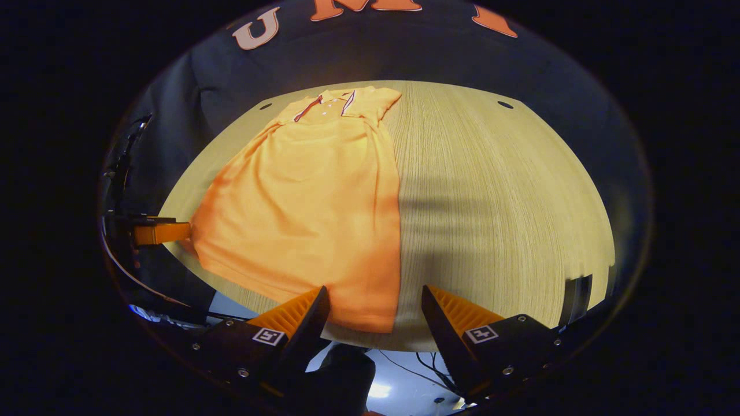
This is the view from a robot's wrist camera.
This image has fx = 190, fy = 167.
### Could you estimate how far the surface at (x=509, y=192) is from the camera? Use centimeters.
17.8 centimeters

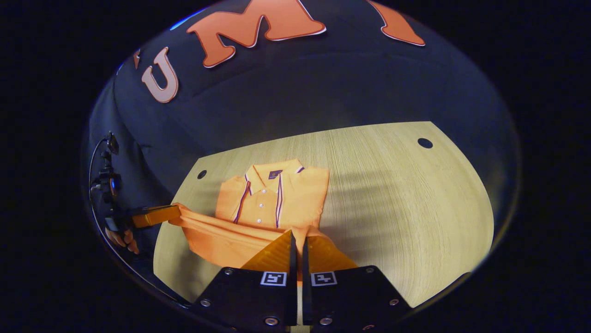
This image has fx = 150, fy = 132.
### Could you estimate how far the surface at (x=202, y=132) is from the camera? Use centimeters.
51.6 centimeters

